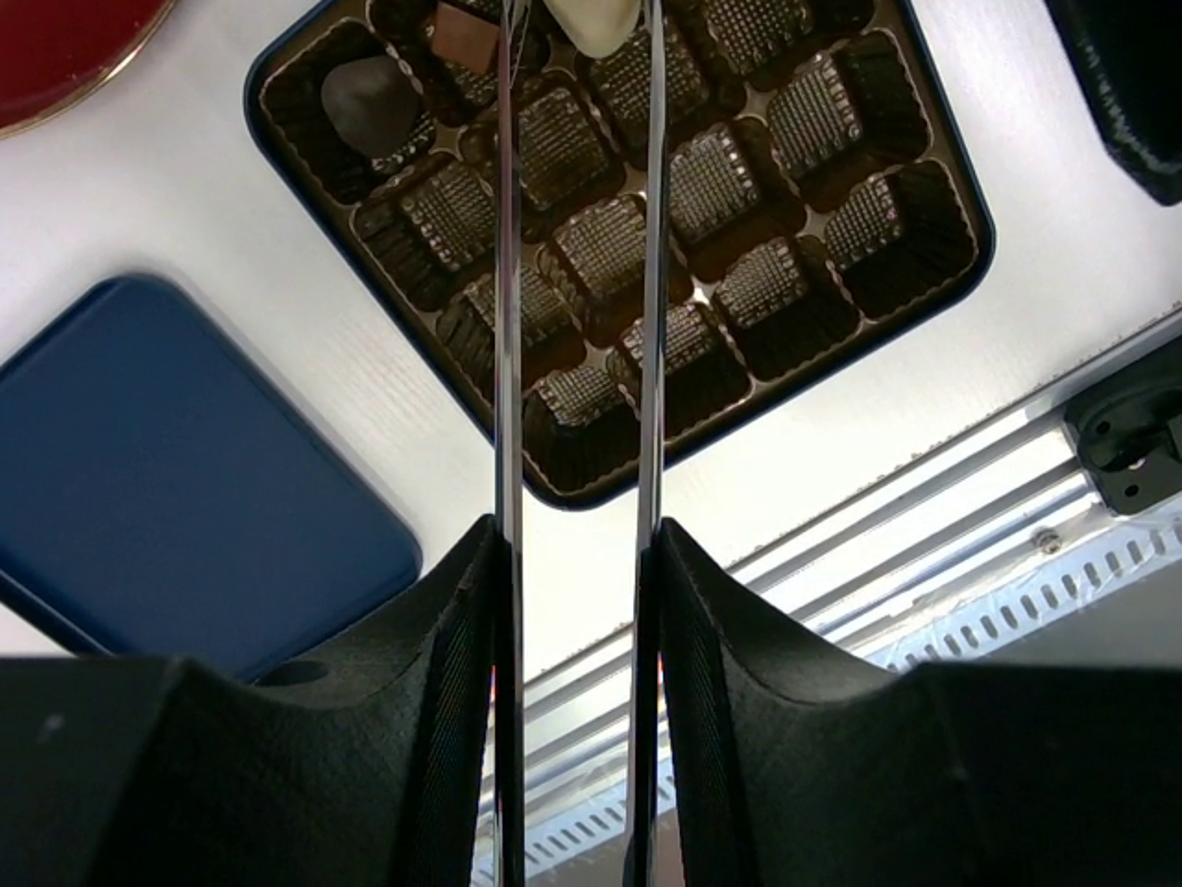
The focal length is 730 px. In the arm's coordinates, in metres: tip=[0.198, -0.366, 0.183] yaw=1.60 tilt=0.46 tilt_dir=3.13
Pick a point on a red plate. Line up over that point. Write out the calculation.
Red plate: at (63, 47)
Where the gripper would land: (572, 357)
Gap right in the image ≈ -0.176 m
Gap up in the image ≈ 0.102 m
Image right, in the arm's axes = (cos(yaw), sin(yaw)) = (cos(1.60), sin(1.60)) = (-0.029, 1.000)
Image up, in the arm's axes = (-sin(yaw), cos(yaw)) = (-1.000, -0.029)
Move = gap right × image right + gap up × image up = -0.176 × (-0.029, 1.000) + 0.102 × (-1.000, -0.029) = (-0.097, -0.179) m
Goal = tip + move = (0.198, -0.366) + (-0.097, -0.179) = (0.101, -0.545) m
Distance to move = √((-0.097)² + (-0.179)²) = 0.204 m
Lined up before the move (within 0.02 m)? 0.204 ≥ 0.02, so no
